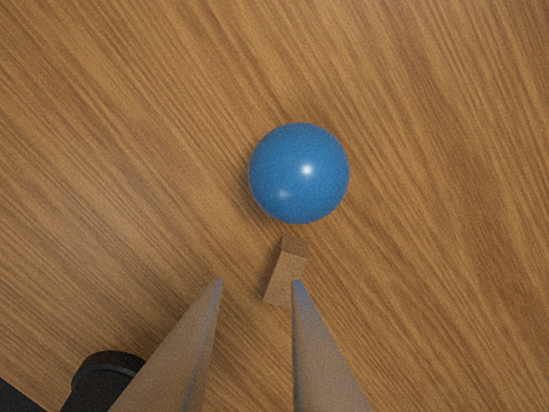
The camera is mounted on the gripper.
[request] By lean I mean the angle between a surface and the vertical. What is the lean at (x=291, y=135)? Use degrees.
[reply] 24
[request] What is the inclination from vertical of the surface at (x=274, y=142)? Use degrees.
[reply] 26
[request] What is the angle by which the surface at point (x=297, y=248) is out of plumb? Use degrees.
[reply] 0
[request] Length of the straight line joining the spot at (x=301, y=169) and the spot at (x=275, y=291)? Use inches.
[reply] 4.8
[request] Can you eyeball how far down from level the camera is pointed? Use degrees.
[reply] 64
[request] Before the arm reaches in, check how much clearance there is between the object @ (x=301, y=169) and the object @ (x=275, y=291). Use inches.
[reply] 1.2
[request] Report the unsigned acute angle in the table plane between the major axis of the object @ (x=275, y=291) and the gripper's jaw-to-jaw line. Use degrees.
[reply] 73
